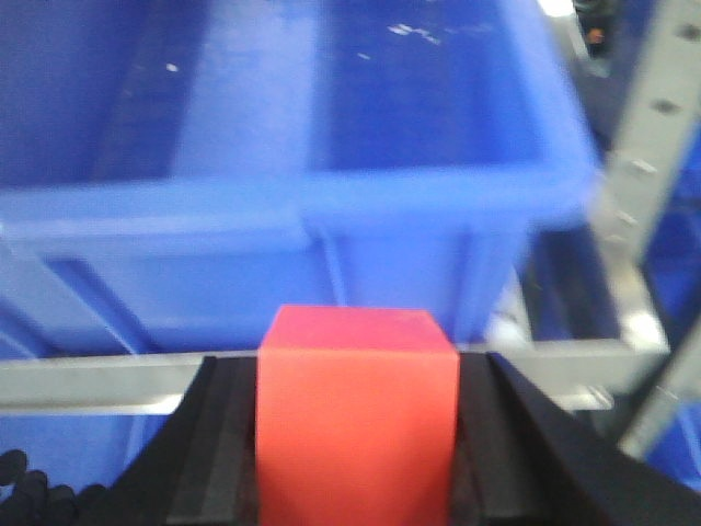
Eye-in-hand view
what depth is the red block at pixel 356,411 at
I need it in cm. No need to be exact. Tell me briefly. The z-distance from the camera to the red block at pixel 356,411 is 9 centimeters.
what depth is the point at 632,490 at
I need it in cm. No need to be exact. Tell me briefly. The z-distance from the camera to the point at 632,490 is 6 centimeters.
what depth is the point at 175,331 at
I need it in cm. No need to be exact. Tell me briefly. The z-distance from the camera to the point at 175,331 is 34 centimeters.
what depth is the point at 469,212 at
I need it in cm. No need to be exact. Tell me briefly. The z-distance from the camera to the point at 469,212 is 22 centimeters.
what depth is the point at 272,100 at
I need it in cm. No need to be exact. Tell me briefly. The z-distance from the camera to the point at 272,100 is 51 centimeters.
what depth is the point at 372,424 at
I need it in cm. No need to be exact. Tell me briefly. The z-distance from the camera to the point at 372,424 is 9 centimeters.
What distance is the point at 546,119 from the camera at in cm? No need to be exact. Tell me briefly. The point at 546,119 appears at a camera distance of 24 centimeters.
